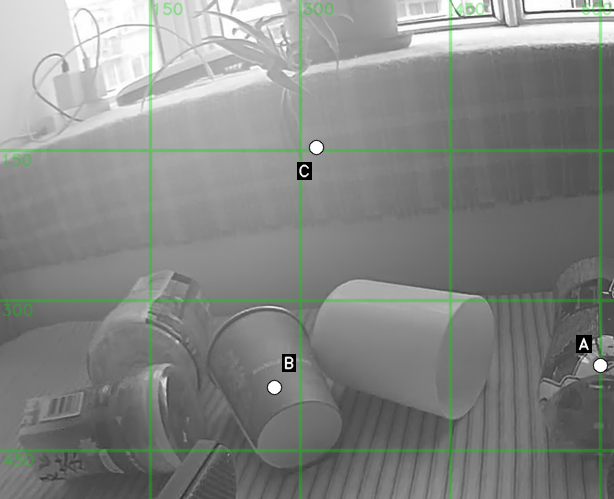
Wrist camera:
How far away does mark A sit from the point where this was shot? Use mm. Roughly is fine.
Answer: 221 mm
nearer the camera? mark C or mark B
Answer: Mark B
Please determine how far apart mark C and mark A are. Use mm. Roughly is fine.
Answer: 296 mm
